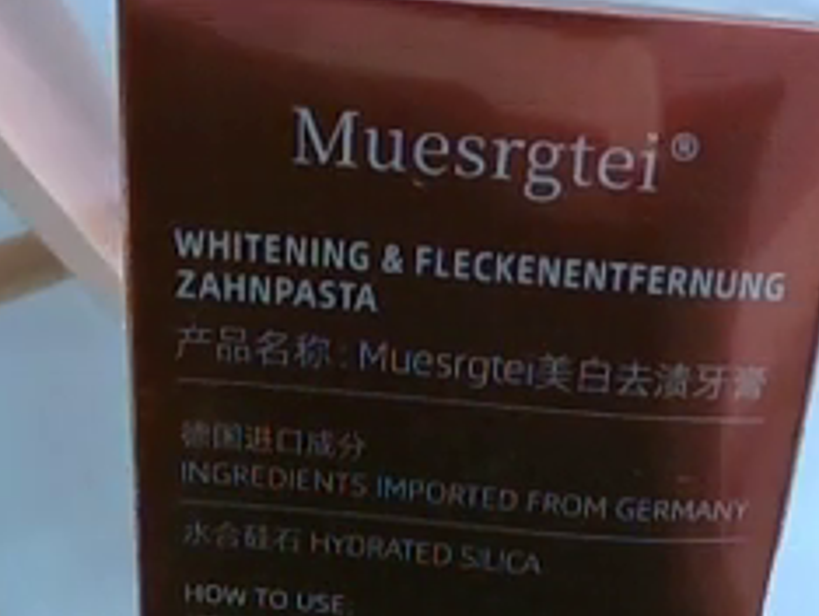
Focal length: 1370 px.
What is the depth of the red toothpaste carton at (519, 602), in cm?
11.5
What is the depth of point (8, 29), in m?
0.514
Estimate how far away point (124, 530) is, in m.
0.880
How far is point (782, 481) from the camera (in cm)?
11.2
